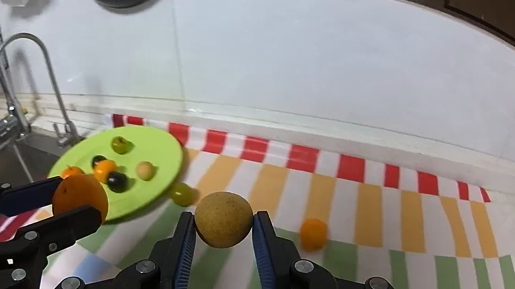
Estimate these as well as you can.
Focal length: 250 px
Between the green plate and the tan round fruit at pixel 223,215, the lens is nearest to the tan round fruit.
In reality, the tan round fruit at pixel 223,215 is 0.026 metres wide.
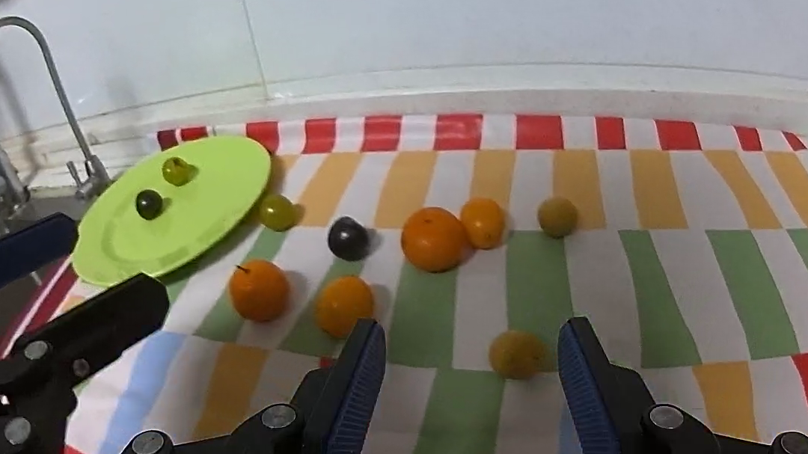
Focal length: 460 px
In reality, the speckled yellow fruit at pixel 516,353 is 0.029 metres wide.
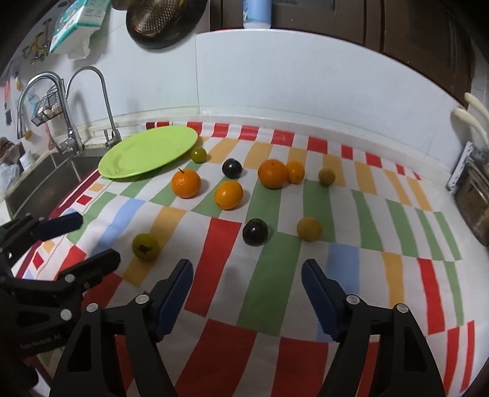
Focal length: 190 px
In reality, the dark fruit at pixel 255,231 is 0.026 metres wide.
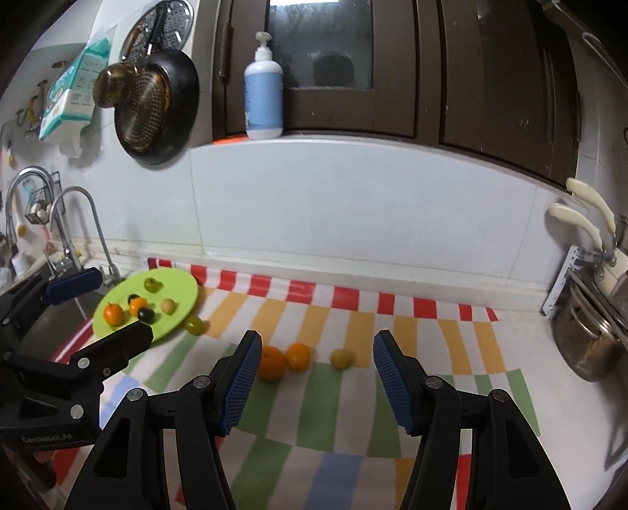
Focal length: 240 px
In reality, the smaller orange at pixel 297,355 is 0.029 metres wide.
